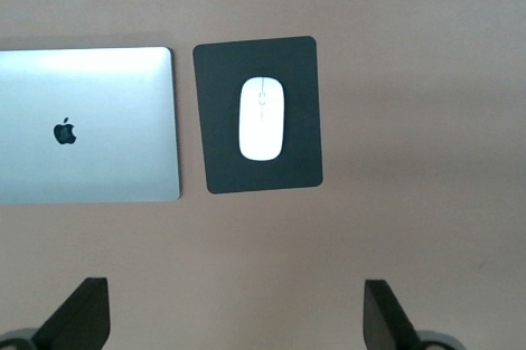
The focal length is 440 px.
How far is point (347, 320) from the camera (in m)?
0.66
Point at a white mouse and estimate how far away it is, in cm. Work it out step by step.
Position in the image: (261, 130)
Endpoints: (261, 77), (261, 160)
Span in the image = 160 − 77 = 83 px
Real span ≈ 11.1 cm
Depth = focal length × real span ÷ span in the image = 440 × 11.1 ÷ 83 = 58.8 cm
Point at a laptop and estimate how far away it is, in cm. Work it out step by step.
Position in the image: (56, 126)
Endpoints: (58, 50), (61, 202)
Span in the image = √((61 − 58)² + (202 − 50)²) = 152 px
Real span ≈ 21.0 cm
Depth = focal length × real span ÷ span in the image = 440 × 21.0 ÷ 152 = 60.8 cm
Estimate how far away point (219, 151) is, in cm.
60.3
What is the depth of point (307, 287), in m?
0.65
